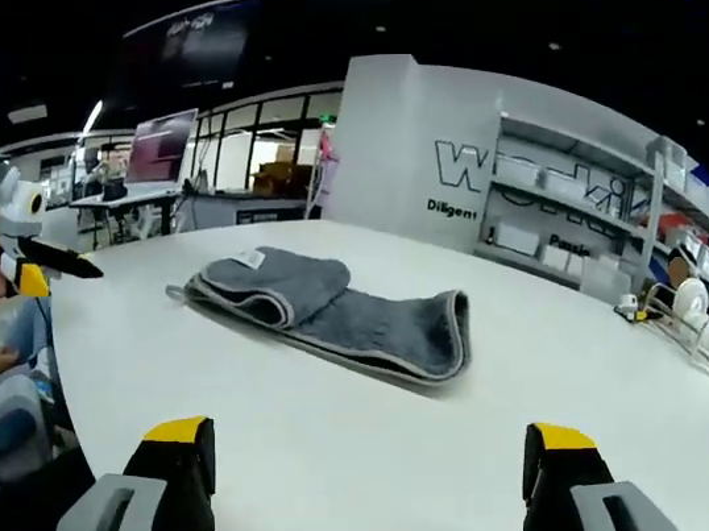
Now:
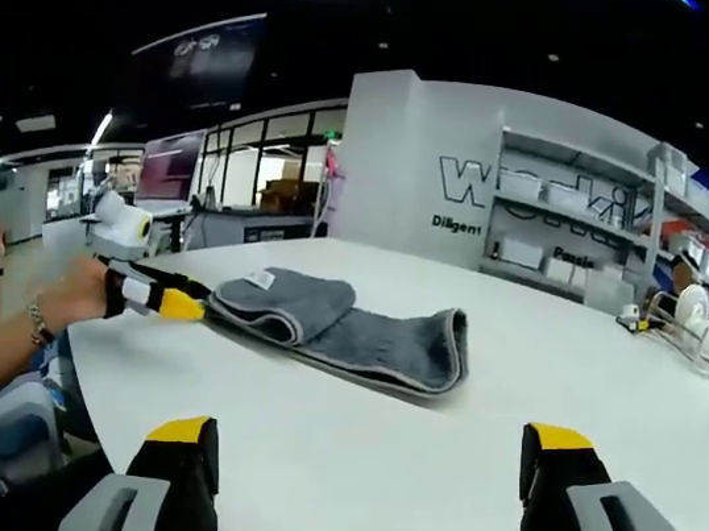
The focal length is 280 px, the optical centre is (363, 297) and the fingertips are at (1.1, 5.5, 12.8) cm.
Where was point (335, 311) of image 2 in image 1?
[328, 292]
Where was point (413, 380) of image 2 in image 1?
[414, 366]
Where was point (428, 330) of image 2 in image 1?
[427, 312]
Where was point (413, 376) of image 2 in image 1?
[413, 362]
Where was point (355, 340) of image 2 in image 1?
[350, 322]
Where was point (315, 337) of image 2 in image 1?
[307, 319]
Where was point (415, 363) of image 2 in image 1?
[414, 347]
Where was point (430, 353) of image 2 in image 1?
[430, 337]
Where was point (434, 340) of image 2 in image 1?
[434, 323]
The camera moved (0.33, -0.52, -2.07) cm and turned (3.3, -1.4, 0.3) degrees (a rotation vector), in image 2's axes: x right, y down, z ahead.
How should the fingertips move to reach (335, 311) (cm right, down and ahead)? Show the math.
In image 1: (328, 292)
Lens distortion: small
With the camera's turn undone = (328, 292) rotated by (-3.3, 1.4, -0.3) degrees = (335, 308)
Shift in y = 308 − 311 = -3 px, too small to triangulate
Depth ≈ 37.4 cm
Right of the camera = (x − centre x) × depth / focal length = (335 − 363) × 37.4 / 280 = -3.7 cm
Down from the camera = (y − centre y) × depth / focal length = (311 − 297) × 37.4 / 280 = 1.9 cm
Offset = (right, down, depth) − fingertips = (-3.7, 1.9, 37.4) − (1.1, 5.5, 12.8) = (-4.8, -3.6, 24.6) cm
Would closing now pinch that exact spot? no
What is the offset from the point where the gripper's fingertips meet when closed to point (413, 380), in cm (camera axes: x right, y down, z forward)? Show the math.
In image 1: (414, 366)
Lens distortion: small
With the camera's turn undone = (414, 366) rotated by (-3.3, 1.4, -0.3) degrees = (422, 383)
Shift in x = 422 − 413 = 9 px, too small to triangulate
Depth ≈ 27.8 cm
Right of the camera ≈ 5.2 cm
Down from the camera ≈ 8.6 cm
Offset = (right, down, depth) − fingertips = (5.2, 8.6, 27.8) − (1.1, 5.5, 12.8) = (4.1, 3.1, 15.0) cm
Would closing now pinch that exact spot? no
